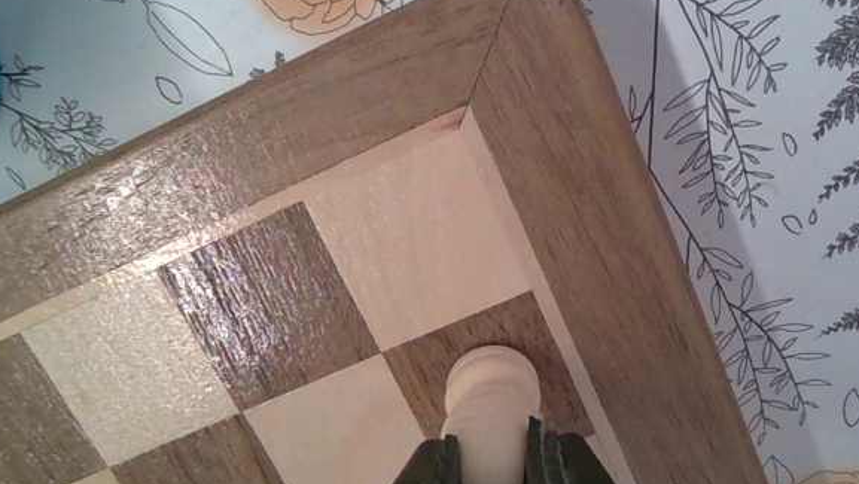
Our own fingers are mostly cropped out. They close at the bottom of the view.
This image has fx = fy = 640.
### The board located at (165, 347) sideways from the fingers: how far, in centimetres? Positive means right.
-6.2

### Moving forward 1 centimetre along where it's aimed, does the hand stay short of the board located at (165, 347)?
yes

